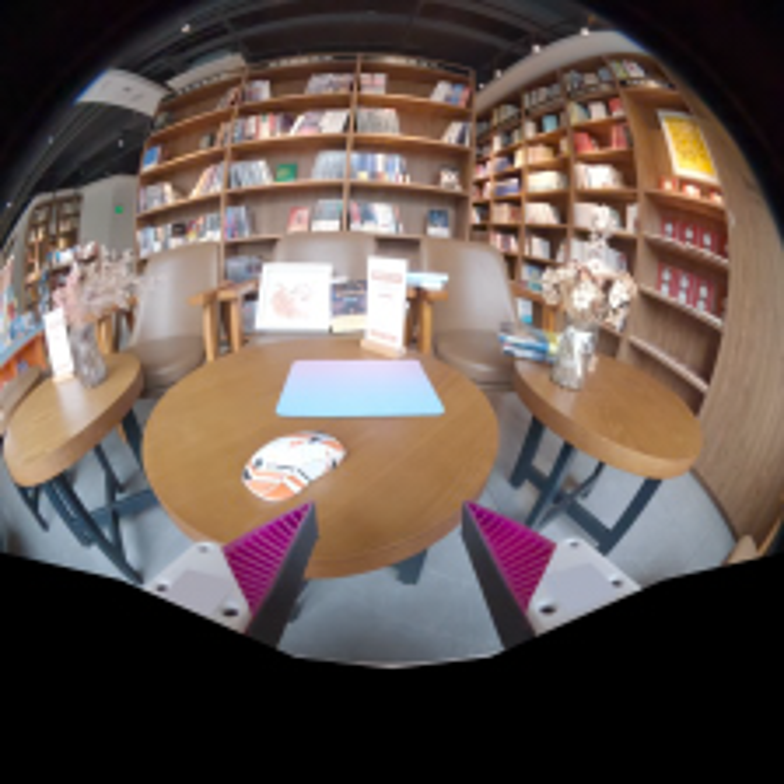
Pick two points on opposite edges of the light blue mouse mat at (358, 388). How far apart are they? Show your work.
Real size ≈ 25.5 cm
Edges: (285, 388), (432, 388)
Apparent size = 432 - 285 = 147 px
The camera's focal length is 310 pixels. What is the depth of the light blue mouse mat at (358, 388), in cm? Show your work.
Depth = focal length × real size / apparent size = 310 × 25.5 / 147 = 53.8 cm
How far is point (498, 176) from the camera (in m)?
2.903
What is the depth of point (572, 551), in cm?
8.8
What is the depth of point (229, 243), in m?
1.770
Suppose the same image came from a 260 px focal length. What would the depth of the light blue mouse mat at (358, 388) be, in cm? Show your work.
Depth = focal length × real size / apparent size = 260 × 25.5 / 147 = 45.1 cm
